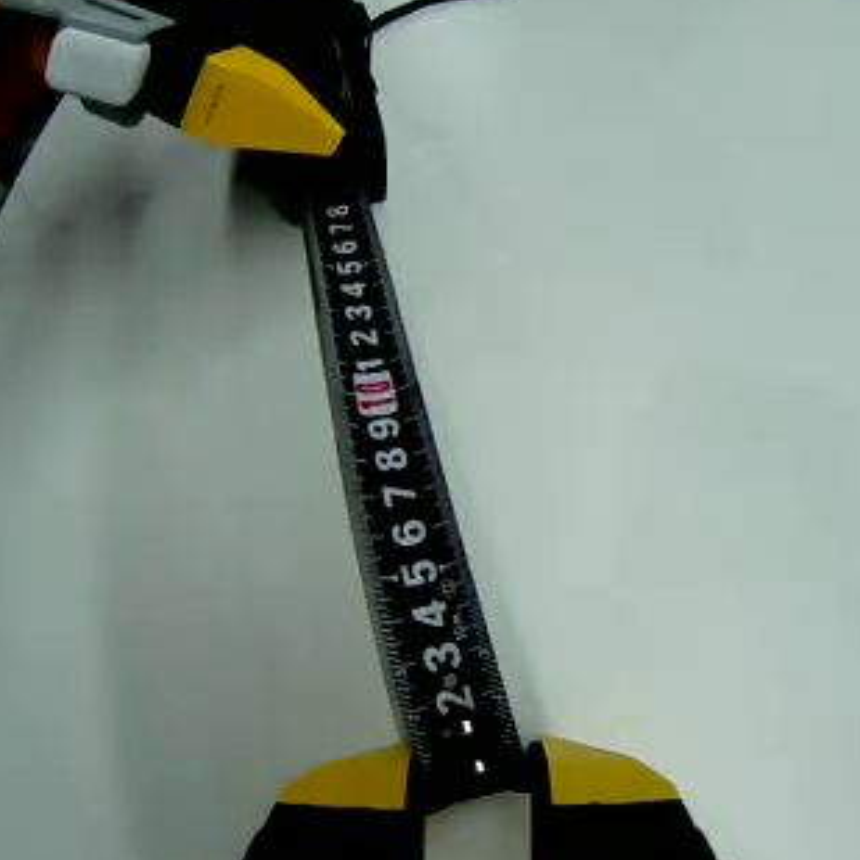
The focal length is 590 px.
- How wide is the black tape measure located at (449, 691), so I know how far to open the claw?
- 22 mm
